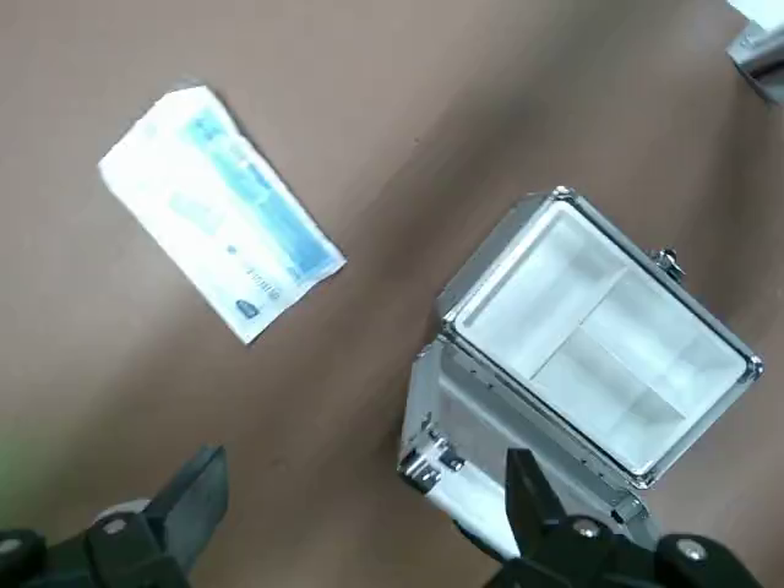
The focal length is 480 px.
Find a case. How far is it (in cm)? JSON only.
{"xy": [572, 352], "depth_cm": 45.4}
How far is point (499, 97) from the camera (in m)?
0.491
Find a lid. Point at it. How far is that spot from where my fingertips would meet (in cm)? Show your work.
Where the fingertips would meet: pixel (368, 455), depth ≈ 15.6 cm
Lid: pixel (559, 300), depth ≈ 44.7 cm
Forward = object depth - fingertip depth = 44.7 - 15.6 = 29.1 cm
Right of the fingertips ≈ 16.4 cm
Down from the fingertips ≈ -5.1 cm
Distance = √(forward² + right² + down²) = √(29.1² + 16.4² + (-5.1)²) = 33.8 cm
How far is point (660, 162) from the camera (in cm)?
50.3
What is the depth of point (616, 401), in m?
0.463
